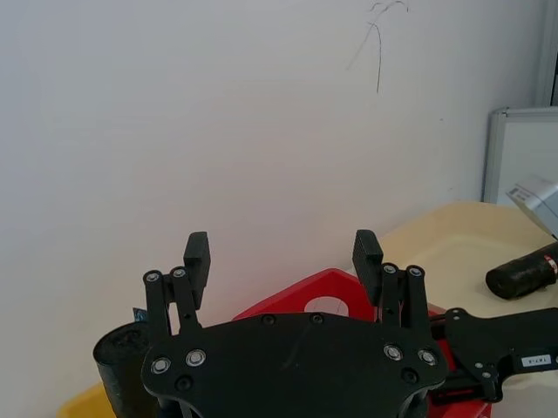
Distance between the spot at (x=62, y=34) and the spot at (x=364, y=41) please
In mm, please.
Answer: 435
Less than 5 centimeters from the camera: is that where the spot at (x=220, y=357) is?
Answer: no
